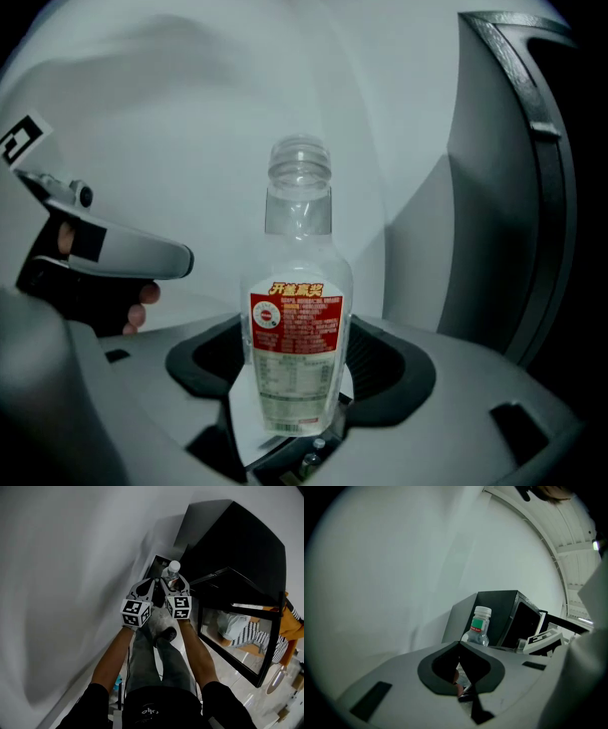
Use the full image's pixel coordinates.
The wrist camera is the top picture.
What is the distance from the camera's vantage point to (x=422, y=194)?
32.9cm

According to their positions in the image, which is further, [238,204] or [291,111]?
[291,111]

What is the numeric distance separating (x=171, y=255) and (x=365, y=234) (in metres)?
0.404

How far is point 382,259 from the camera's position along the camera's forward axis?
1.221 ft

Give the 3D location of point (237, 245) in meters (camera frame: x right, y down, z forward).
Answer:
(-0.119, 0.005, 0.256)

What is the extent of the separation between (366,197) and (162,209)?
42.9 centimetres

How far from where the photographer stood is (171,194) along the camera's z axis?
178mm

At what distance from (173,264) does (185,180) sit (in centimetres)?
18.4

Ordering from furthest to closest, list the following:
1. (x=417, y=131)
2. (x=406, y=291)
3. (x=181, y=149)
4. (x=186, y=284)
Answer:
1. (x=406, y=291)
2. (x=417, y=131)
3. (x=186, y=284)
4. (x=181, y=149)

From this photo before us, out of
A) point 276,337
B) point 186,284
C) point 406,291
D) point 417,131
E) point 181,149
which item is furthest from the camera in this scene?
point 406,291

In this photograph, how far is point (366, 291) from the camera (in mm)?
419

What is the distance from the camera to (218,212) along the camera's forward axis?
0.230 meters

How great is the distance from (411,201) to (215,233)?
18.13 inches

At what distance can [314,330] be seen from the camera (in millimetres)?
61

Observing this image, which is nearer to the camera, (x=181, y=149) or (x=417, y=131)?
(x=181, y=149)

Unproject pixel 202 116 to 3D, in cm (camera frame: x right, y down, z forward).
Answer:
(-17.5, -22.0, 18.5)

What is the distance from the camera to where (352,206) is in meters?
0.402

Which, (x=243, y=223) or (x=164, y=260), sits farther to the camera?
(x=243, y=223)

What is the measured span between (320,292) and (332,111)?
48.9cm

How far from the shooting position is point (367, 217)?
0.383 metres

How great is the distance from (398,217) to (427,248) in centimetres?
11.4

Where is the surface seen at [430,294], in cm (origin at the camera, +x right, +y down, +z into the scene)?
(36.2, 14.4, 35.0)

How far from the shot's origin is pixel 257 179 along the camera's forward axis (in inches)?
10.72
